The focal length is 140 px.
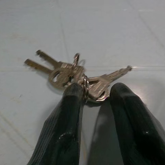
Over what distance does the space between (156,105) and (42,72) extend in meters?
0.097

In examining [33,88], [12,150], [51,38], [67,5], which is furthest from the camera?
[67,5]

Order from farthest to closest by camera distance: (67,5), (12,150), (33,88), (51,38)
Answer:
(67,5), (51,38), (33,88), (12,150)

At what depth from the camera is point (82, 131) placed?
0.093 metres

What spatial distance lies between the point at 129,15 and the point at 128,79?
0.113 m

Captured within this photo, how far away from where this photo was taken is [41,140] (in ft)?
0.206

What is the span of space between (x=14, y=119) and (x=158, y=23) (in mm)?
192

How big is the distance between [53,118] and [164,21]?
0.190 m

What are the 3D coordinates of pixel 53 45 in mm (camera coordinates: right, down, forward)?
(-30, -38, 144)

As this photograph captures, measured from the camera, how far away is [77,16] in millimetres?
179

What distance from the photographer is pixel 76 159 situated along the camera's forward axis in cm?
6.7

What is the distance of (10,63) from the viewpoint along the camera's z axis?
0.129 m

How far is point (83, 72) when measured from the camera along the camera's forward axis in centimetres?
12.2

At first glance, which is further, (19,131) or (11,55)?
(11,55)

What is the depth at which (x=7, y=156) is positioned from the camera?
0.087 metres

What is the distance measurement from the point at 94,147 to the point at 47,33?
4.99 inches

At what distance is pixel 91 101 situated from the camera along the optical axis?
0.374 feet

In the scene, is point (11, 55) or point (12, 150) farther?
point (11, 55)

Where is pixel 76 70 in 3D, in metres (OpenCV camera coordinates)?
(-0.005, -0.010, 0.120)

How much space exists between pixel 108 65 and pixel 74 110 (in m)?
0.070

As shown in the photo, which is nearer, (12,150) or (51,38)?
(12,150)

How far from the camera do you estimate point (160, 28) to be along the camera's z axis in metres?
0.167

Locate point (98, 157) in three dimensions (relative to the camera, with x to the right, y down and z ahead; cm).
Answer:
(1.0, 4.5, 8.4)
